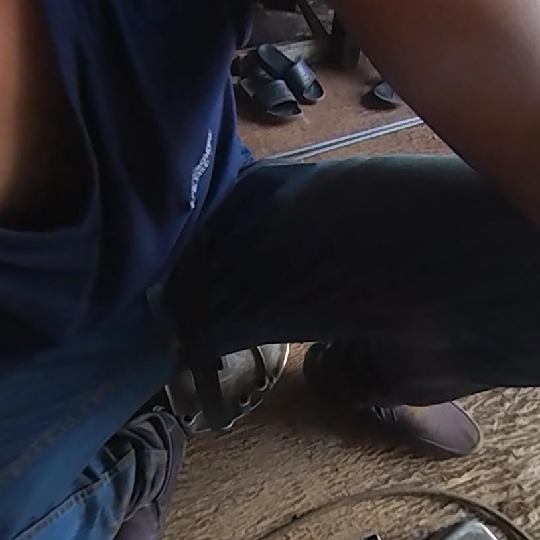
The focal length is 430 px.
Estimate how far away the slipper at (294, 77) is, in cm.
127.3
